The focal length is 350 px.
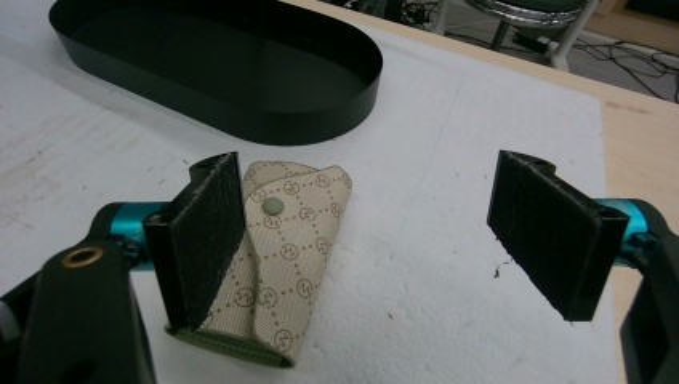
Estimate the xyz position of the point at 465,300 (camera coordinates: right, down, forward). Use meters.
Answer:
(0.068, 0.057, 0.185)

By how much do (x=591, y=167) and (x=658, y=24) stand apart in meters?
2.56

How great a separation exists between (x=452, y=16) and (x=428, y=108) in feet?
6.43

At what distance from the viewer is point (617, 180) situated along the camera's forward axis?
0.843ft

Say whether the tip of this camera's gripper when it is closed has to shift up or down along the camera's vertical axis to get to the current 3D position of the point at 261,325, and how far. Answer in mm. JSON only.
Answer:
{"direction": "down", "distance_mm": 45}

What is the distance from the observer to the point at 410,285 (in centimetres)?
18.8

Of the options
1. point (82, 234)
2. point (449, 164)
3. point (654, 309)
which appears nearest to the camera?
point (654, 309)

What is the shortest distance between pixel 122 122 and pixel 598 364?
32.3cm

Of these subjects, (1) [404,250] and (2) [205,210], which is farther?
(1) [404,250]

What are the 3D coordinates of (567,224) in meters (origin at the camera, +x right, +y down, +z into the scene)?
(0.053, 0.007, 0.080)

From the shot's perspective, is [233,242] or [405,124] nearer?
[233,242]

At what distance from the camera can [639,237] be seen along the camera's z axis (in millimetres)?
77

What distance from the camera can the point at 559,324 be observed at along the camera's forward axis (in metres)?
0.18

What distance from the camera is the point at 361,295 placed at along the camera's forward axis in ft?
0.60

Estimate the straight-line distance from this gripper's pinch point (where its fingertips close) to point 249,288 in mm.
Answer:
71

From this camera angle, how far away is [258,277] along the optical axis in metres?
0.15

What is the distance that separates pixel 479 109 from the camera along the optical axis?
0.994 feet

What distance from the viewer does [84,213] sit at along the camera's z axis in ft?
0.64

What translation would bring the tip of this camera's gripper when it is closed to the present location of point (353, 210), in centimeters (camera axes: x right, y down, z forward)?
(0.0, 0.3, 10.6)

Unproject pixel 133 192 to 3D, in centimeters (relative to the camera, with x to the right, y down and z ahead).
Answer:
(-12.4, 0.0, 20.9)

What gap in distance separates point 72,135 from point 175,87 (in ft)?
0.25

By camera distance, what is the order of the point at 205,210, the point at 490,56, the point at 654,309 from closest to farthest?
the point at 654,309 < the point at 205,210 < the point at 490,56

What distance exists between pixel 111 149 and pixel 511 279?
10.37 inches

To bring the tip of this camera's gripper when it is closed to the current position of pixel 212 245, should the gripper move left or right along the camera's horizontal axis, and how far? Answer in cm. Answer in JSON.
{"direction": "left", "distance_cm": 4.1}

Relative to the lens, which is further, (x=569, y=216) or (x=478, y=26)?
(x=478, y=26)

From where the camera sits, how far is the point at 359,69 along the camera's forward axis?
31.9 cm

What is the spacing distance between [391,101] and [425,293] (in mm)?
174
